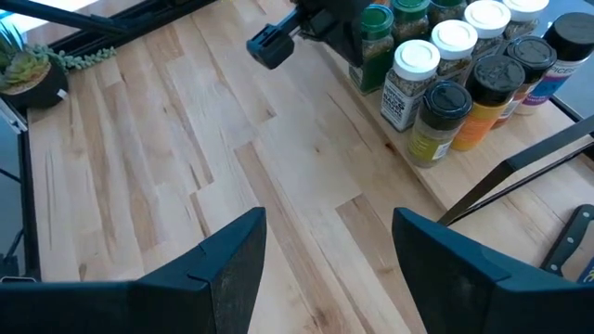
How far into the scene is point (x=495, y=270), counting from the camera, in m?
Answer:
Point (x=495, y=270) sits about 0.06 m away.
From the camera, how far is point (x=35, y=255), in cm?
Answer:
Approximately 43 cm.
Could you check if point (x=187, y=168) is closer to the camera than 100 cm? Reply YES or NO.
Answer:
YES
